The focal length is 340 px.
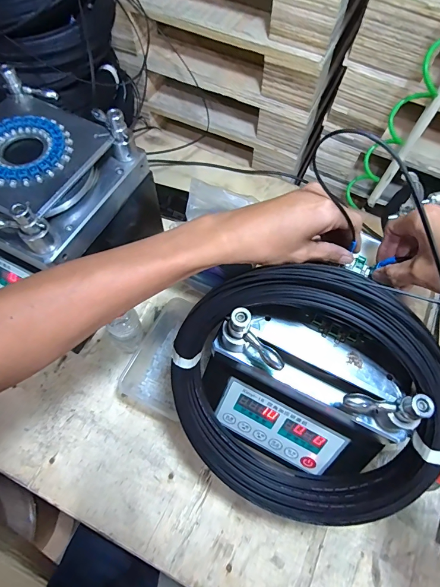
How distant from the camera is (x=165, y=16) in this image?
27.68 inches

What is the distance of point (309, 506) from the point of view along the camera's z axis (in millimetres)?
387

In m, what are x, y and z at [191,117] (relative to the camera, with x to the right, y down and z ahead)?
(-0.077, -0.485, 0.928)

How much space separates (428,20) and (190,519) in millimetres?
851

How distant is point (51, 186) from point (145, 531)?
1.612 feet

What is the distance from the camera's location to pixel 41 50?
0.588 meters

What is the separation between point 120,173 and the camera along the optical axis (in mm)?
479

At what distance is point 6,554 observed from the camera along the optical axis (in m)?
0.611

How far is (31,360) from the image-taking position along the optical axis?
28.0 cm

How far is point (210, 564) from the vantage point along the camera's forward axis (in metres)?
0.480

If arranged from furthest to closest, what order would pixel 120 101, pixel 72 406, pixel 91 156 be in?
pixel 120 101 → pixel 72 406 → pixel 91 156

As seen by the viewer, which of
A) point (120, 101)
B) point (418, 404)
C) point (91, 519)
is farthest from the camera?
point (120, 101)

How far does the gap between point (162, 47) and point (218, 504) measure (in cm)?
97.7

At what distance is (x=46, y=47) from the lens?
58.7 centimetres

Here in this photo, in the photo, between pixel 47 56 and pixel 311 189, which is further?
pixel 47 56

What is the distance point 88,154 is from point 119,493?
48.7 centimetres

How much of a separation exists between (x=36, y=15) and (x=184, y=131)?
566 mm

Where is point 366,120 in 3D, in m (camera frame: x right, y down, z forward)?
(0.303, -0.357, 0.685)

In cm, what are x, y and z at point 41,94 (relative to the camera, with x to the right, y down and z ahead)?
(-25.5, -28.4, 48.9)

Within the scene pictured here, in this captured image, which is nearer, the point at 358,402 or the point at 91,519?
the point at 358,402

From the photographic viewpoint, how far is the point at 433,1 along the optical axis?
50.0 centimetres

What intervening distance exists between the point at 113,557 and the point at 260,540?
23.3 centimetres

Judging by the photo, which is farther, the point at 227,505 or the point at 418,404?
the point at 227,505
